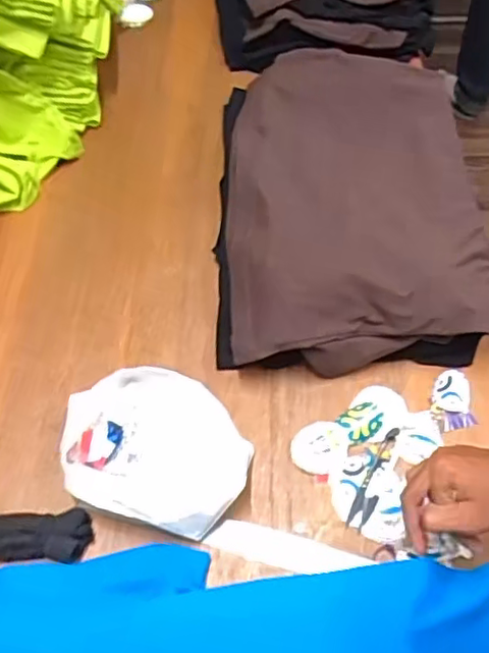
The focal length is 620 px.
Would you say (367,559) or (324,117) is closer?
(367,559)

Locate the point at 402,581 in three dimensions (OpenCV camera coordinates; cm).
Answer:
(15.0, 23.6, 57.3)

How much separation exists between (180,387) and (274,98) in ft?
1.562

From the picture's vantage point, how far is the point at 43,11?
0.868 meters

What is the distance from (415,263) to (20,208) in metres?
0.563

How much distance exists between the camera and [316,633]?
1.865 ft

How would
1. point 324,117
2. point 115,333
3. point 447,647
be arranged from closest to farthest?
point 447,647 < point 115,333 < point 324,117

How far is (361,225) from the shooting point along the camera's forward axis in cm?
75.5

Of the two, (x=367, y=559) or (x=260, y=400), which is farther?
(x=260, y=400)

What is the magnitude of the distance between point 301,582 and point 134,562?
177mm

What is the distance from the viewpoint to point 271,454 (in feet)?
2.358

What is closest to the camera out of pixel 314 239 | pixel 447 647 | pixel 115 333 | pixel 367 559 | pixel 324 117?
pixel 447 647

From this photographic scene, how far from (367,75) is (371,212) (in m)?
0.294

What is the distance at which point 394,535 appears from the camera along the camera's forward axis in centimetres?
65.4

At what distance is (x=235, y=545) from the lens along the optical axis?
66.8cm

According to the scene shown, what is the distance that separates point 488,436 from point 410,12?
30.93 inches

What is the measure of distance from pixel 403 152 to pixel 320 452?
473 mm

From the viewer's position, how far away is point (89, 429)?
742 millimetres

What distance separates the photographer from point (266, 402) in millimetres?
750

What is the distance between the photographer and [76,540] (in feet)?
2.186

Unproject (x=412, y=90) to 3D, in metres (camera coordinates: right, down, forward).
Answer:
(0.272, -0.382, 0.960)

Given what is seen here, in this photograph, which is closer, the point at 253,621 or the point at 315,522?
the point at 253,621

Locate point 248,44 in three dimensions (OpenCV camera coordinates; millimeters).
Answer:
(11, -485, 1060)
